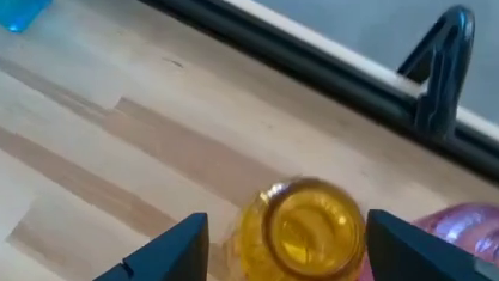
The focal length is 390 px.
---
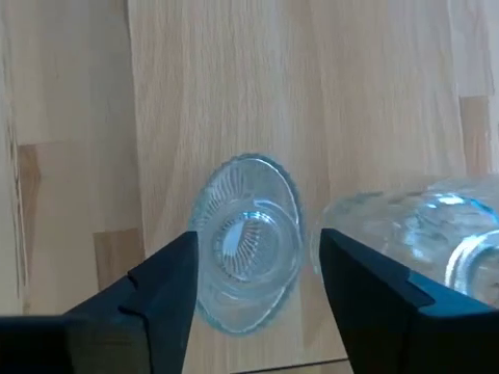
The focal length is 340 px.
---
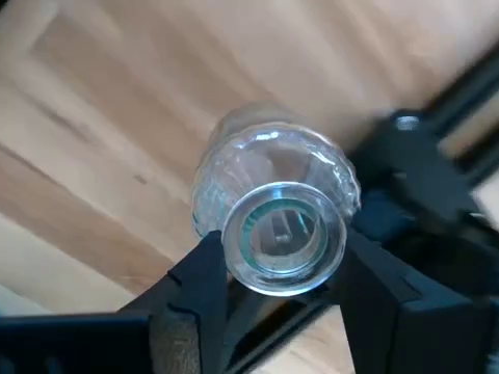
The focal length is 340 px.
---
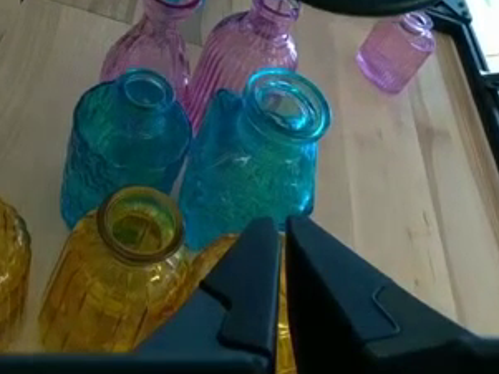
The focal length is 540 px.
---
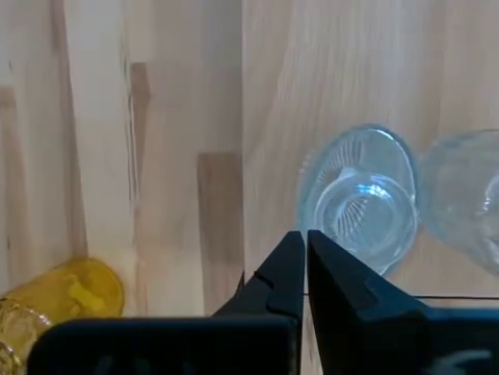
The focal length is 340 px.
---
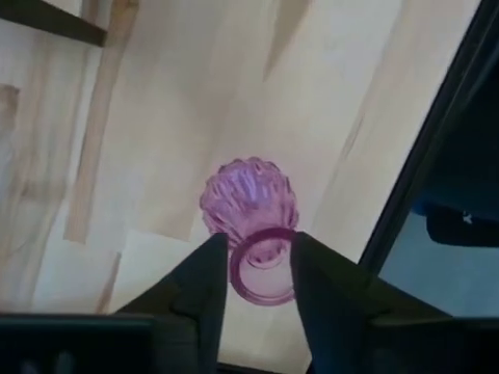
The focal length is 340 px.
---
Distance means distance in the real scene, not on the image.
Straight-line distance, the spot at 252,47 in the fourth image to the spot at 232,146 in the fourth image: 0.083 m.
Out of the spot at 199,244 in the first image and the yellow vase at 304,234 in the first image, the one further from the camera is the yellow vase at 304,234 in the first image.
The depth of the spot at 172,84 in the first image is 0.273 m.
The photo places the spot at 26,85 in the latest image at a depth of 0.208 m.
